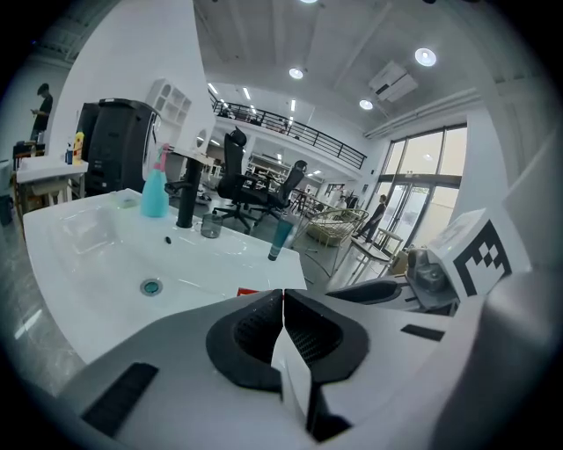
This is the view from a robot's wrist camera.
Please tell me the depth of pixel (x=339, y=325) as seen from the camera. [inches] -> 2.1 in.
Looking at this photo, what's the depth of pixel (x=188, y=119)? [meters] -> Pixel (x=188, y=119) sits about 2.279 m away.
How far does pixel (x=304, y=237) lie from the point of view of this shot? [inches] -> It's roughly 86.9 in from the lens.
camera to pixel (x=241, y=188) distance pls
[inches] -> Estimated at 53.3 in.
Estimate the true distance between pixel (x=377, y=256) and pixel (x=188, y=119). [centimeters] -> roughly 441.3 cm
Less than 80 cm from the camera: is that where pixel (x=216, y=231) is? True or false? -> True
